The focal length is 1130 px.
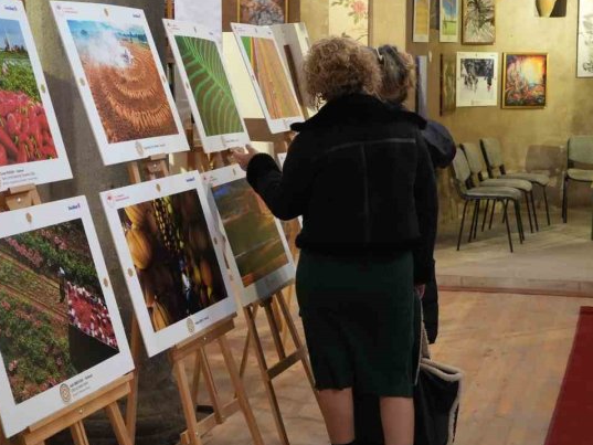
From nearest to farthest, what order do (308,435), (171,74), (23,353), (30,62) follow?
1. (23,353)
2. (30,62)
3. (308,435)
4. (171,74)

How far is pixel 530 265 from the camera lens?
26.7 ft

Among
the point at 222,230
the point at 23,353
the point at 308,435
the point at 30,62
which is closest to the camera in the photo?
the point at 23,353

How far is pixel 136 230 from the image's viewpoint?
320 cm

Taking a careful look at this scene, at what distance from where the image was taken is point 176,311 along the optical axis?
328cm

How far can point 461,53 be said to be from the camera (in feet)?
36.0

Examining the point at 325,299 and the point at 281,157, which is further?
the point at 281,157

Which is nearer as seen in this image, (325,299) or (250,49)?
(325,299)

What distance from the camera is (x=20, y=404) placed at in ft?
8.35

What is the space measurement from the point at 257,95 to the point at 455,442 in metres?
1.57

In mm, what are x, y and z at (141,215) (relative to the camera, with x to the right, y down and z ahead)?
(-443, -19, 3237)

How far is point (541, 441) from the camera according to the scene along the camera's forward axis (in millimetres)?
4403

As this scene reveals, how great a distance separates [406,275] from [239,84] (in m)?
2.00

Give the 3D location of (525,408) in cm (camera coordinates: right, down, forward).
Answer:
(97, 79, 484)

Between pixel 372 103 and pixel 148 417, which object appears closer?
pixel 372 103

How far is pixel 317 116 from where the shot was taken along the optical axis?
3.42 m

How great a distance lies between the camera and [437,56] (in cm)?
1040

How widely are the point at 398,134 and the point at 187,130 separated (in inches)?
62.1

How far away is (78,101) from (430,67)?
644 cm

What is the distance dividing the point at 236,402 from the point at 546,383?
2.07 meters

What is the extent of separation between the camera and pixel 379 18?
919cm

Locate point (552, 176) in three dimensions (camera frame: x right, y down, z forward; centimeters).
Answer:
(256, -46, 1138)

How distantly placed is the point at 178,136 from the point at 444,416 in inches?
49.4
